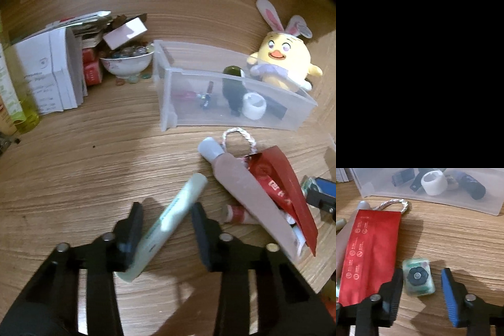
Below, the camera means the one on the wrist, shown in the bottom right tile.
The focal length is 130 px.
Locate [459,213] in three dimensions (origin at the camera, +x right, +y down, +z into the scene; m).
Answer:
(0.056, -0.054, 0.178)

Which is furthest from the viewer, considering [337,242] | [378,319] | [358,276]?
[337,242]

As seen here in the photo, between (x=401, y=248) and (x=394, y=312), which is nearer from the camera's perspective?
(x=394, y=312)

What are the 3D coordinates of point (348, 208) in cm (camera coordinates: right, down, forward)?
(-14.3, -8.4, 23.0)

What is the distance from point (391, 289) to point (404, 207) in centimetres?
13.8

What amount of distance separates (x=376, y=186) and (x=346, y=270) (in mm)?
160

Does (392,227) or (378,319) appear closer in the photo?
(378,319)

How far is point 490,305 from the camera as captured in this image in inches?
2.82

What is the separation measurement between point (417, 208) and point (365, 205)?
0.084m

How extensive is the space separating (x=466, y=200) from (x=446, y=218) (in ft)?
0.127

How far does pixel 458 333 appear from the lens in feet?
0.323

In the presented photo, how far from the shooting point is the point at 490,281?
12.0 cm

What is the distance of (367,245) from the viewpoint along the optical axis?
132 millimetres

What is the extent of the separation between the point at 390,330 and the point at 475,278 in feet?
0.314

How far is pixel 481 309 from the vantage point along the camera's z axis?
0.066 metres

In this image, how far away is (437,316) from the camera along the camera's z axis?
11.0 cm

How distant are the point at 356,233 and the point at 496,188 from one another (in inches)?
6.84

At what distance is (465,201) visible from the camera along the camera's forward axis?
0.169m

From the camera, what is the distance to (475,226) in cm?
16.1

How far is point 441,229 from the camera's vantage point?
0.166m

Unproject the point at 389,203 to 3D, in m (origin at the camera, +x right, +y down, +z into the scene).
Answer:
(-0.051, -0.080, 0.209)

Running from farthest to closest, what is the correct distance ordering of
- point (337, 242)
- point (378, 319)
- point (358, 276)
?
point (337, 242) > point (358, 276) > point (378, 319)
